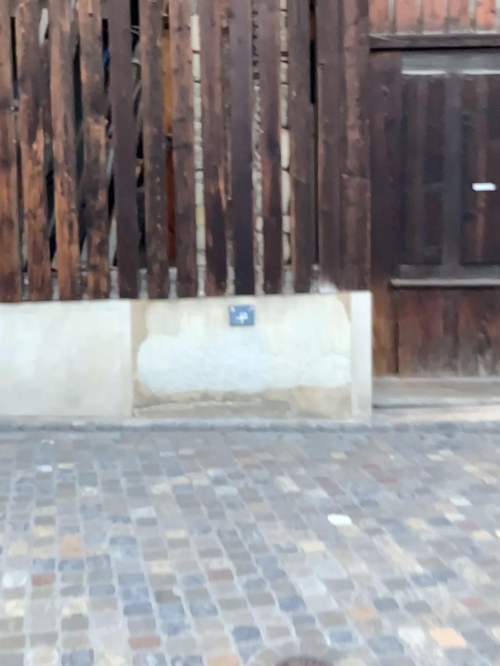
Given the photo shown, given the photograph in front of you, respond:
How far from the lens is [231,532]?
3.39 metres

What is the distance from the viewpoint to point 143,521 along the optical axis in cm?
347

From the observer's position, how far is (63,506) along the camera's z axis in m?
3.60

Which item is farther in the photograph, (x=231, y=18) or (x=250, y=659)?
(x=231, y=18)

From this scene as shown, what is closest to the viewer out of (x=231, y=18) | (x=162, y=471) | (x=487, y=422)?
(x=162, y=471)

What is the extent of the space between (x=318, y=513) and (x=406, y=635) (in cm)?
99

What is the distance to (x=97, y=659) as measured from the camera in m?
2.49

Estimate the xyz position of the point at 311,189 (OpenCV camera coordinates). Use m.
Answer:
(0.37, -0.85, 4.86)

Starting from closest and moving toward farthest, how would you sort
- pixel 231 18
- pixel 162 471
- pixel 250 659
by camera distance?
pixel 250 659 < pixel 162 471 < pixel 231 18

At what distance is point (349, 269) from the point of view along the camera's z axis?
492 centimetres

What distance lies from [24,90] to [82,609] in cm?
299

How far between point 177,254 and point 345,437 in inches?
56.2

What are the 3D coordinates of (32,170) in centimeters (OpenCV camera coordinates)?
(-125, -93, 462)

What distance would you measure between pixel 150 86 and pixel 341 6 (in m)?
1.21

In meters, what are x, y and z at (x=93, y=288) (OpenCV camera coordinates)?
(-0.92, -0.26, 4.78)

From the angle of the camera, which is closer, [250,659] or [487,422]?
[250,659]

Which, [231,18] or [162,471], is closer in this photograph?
[162,471]

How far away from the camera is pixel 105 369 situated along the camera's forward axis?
484cm

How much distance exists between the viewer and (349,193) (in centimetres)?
486

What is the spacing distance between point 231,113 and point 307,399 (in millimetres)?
1774

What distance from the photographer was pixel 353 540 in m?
3.34

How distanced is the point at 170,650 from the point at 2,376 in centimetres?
262

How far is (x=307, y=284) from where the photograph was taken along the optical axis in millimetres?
4913
